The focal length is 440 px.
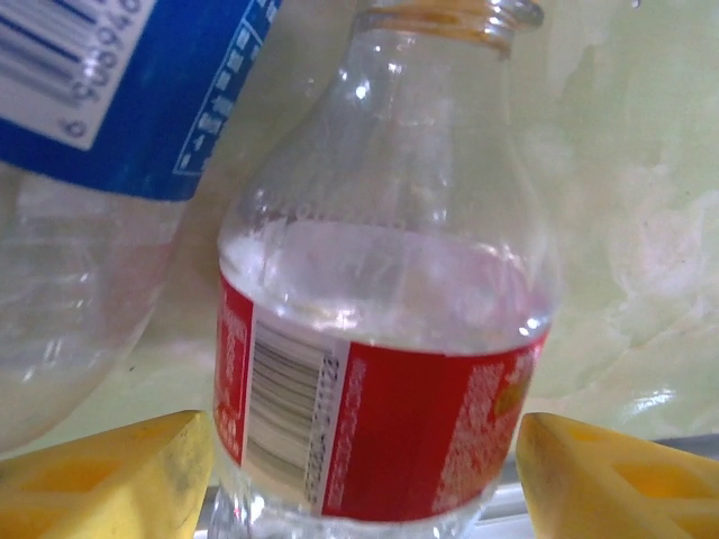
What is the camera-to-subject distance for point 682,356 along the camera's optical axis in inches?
6.37

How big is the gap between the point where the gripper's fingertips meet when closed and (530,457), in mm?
35

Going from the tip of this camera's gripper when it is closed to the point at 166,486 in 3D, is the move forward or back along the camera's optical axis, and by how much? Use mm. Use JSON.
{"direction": "back", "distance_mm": 22}

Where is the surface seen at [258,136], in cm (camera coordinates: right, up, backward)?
(-2.3, 3.0, -10.0)

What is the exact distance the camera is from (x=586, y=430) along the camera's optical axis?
79 mm

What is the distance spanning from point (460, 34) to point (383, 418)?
0.084 metres

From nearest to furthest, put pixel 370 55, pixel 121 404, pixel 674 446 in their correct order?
pixel 370 55
pixel 121 404
pixel 674 446

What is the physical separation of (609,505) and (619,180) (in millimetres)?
96

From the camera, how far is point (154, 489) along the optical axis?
7.0 cm

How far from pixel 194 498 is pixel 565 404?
129mm

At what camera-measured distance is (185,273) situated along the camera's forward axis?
0.356 ft

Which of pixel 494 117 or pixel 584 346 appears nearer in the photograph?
pixel 494 117

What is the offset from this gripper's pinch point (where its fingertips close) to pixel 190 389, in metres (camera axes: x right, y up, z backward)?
(-0.048, -0.003, -0.026)

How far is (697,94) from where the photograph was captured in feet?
0.394

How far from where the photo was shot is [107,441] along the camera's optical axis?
0.243ft

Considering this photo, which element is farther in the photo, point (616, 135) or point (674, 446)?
point (674, 446)

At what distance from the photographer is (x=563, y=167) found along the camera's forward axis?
0.120 metres

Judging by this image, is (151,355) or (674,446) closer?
(151,355)

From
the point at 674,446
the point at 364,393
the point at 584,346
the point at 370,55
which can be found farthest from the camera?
the point at 674,446

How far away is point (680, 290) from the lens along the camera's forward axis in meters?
0.148

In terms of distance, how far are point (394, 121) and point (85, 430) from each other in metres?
0.115

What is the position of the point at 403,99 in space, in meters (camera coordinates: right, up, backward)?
(0.010, 0.038, -0.100)

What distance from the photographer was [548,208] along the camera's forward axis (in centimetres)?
12.3

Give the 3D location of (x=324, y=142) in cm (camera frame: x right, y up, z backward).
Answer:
(-0.8, 2.8, -9.8)

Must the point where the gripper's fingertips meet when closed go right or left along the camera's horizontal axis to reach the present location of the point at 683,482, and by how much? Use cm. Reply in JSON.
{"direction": "right", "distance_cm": 4.8}

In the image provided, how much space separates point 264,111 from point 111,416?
0.298 ft

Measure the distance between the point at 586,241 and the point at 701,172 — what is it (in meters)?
0.040
